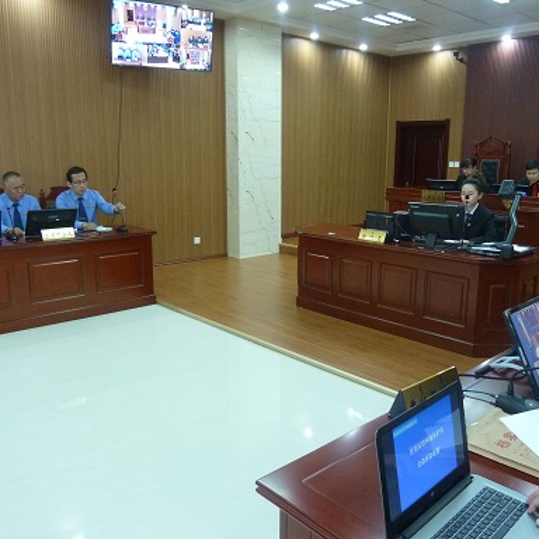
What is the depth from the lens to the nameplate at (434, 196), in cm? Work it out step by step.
Edges: (421, 195), (445, 196)
Physical size across the view ≈ 32.9 cm
Size in the image = √((445 - 421)² + (196 - 195)²) = 24 px
Focal length ≈ 520 px
Distance from the camera = focal length × physical size / size in the image = 520 × 32.9 / 24 = 712.8 cm
